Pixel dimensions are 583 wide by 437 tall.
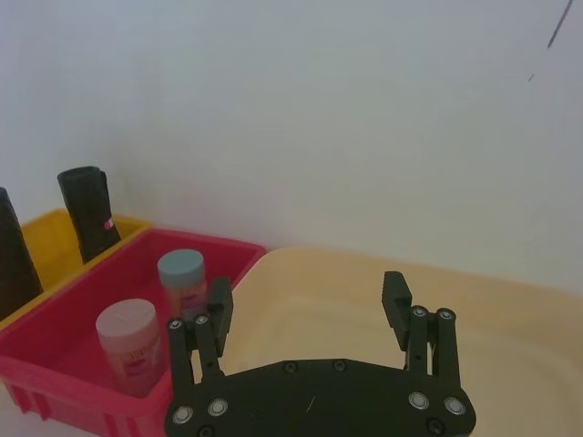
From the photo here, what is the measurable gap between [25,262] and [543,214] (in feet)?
1.725

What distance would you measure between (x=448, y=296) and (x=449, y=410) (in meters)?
0.327

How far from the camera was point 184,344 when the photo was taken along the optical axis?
140 millimetres

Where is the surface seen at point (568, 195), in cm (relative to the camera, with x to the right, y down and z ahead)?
(24.8, -2.1, 31.8)

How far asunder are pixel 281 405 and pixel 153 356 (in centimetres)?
25.6

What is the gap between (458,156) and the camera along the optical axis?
340mm

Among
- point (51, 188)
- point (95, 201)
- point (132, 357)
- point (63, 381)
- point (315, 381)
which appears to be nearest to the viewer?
point (315, 381)

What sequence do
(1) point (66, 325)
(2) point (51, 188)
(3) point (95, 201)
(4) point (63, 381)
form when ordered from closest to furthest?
(4) point (63, 381), (1) point (66, 325), (3) point (95, 201), (2) point (51, 188)

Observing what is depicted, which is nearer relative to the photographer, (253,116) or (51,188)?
(253,116)

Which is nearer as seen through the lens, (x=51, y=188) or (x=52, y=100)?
(x=52, y=100)

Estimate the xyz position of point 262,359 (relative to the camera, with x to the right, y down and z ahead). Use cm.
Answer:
(-3.2, 15.0, 37.9)

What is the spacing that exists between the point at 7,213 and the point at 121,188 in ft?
0.545

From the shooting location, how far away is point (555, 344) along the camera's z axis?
370 millimetres

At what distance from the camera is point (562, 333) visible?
1.210 ft

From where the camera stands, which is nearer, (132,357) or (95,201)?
(132,357)

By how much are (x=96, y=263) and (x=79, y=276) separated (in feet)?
0.084

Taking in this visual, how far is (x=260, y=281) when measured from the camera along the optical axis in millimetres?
412

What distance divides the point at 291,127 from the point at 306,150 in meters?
0.030

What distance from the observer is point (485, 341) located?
387mm

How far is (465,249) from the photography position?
381 mm

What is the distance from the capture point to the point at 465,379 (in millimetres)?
352

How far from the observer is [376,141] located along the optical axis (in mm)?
364

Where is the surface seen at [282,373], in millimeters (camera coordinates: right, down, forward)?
(-3, 50, 115)
